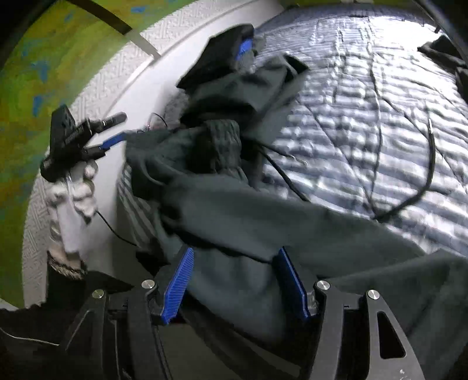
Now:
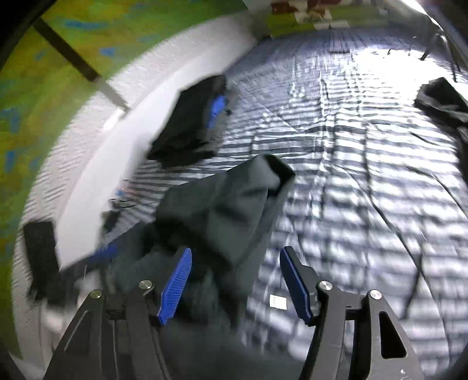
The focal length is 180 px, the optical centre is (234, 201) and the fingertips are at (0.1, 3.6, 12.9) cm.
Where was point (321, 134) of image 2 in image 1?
[334, 57]
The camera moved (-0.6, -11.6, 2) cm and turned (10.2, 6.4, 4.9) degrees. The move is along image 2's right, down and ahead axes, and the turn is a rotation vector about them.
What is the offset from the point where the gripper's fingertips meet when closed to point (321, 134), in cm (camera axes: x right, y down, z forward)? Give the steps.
Match in image 1: (334, 57)
Lens distortion: too large to triangulate
Depth ≈ 23.6 cm
Right of the camera ≈ 13.2 cm
Down from the camera ≈ -10.2 cm
From the fingertips = (right, down, depth) - fingertips = (13.2, -10.2, 23.6) - (0.1, 3.6, 12.9) = (13.1, -13.8, 10.7) cm
Between the fingers? no
